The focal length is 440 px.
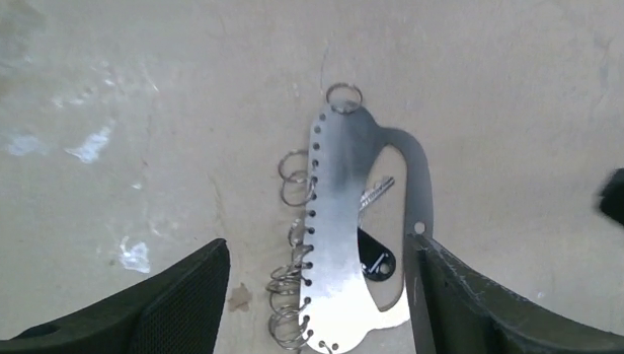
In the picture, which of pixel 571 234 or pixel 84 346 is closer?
pixel 84 346

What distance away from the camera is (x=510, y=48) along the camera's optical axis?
0.951 ft

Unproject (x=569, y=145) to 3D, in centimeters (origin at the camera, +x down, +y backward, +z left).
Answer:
(-2.2, -28.7, -17.9)

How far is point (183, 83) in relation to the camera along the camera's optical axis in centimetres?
27.1

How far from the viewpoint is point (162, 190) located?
0.264 metres

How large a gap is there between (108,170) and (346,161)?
14.1cm

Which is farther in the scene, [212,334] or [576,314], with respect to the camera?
[576,314]

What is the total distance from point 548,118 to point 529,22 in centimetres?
6.9

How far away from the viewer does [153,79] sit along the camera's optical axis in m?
0.269

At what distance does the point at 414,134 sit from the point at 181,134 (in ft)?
0.477

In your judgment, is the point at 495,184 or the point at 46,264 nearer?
the point at 46,264

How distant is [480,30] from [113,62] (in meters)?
0.238

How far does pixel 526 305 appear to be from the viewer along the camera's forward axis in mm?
87

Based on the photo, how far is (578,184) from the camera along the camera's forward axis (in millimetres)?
285

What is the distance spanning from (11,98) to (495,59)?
0.992 feet

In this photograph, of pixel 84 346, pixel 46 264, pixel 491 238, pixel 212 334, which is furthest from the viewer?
pixel 491 238

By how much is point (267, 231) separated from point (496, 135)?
0.536 ft

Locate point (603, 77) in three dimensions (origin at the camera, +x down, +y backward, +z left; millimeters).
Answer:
(-71, -294, -210)

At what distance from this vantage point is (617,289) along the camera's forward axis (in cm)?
28.1

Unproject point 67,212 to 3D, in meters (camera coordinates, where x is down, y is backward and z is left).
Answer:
(0.020, -0.259, 0.139)

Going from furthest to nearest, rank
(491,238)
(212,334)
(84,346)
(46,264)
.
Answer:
(491,238) → (46,264) → (212,334) → (84,346)

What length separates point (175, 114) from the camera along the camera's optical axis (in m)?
0.269

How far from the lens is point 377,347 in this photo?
10.45 inches
